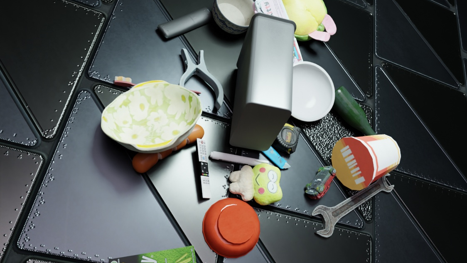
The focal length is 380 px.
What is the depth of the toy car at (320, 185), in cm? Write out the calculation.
Endpoints: (332, 167), (309, 197)
Actual size ≈ 8.9 cm
Apparent size = √((332 - 309)² + (197 - 167)²) = 38 px
Depth = focal length · actual size / apparent size = 380 · 8.9 / 38 = 89.0 cm
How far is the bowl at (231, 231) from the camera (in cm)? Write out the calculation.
Endpoints: (231, 197), (231, 258)
Actual size ≈ 12.1 cm
Apparent size = 258 - 197 = 61 px
Depth = focal length · actual size / apparent size = 380 · 12.1 / 61 = 75.4 cm
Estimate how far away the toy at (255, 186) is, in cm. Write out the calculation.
Endpoints: (228, 188), (281, 188)
Actual size ≈ 11.2 cm
Apparent size = 281 - 228 = 53 px
Depth = focal length · actual size / apparent size = 380 · 11.2 / 53 = 80.3 cm
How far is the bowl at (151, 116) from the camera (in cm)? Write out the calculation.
Endpoints: (101, 116), (199, 116)
Actual size ≈ 19.4 cm
Apparent size = 199 - 101 = 98 px
Depth = focal length · actual size / apparent size = 380 · 19.4 / 98 = 75.2 cm
